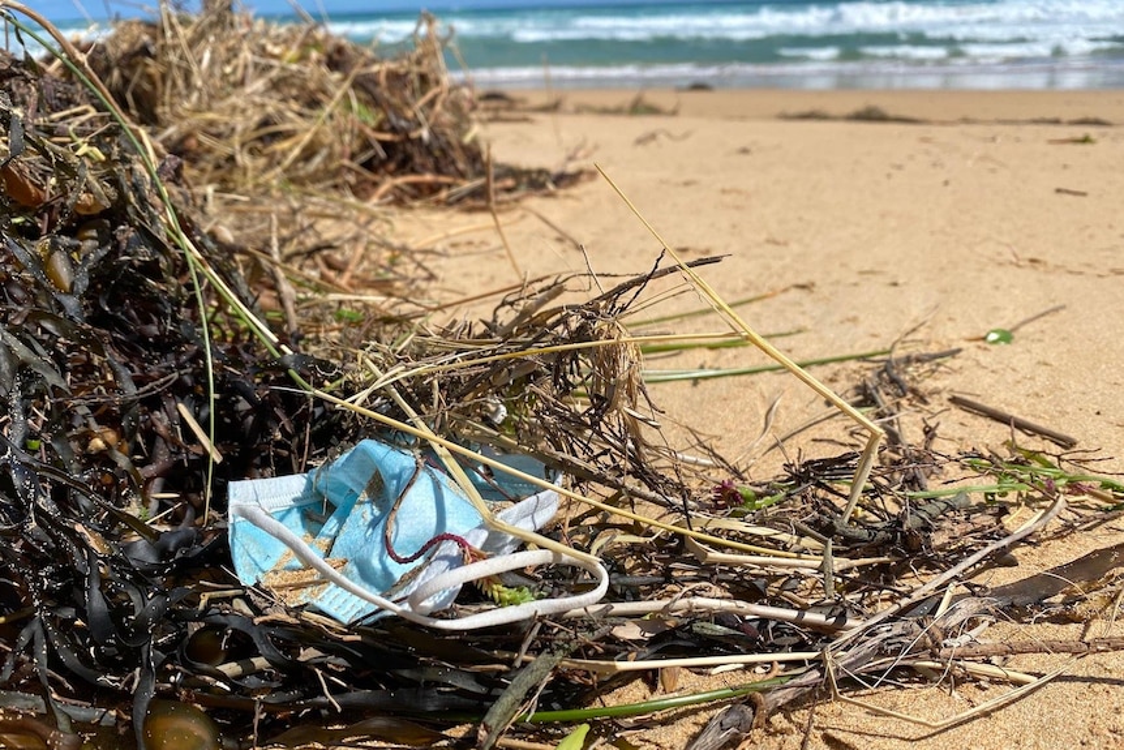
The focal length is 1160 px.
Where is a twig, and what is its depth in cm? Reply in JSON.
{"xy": [1013, 420], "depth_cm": 66.8}
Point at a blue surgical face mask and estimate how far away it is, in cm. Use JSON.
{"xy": [373, 531], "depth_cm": 52.1}
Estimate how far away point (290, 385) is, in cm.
60.9
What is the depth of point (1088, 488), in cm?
58.6
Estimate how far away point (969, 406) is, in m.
0.699
